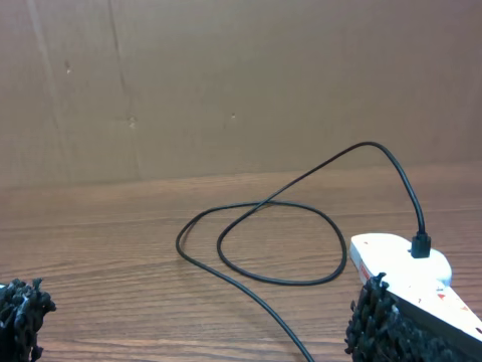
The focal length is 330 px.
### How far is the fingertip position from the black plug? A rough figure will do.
28 centimetres

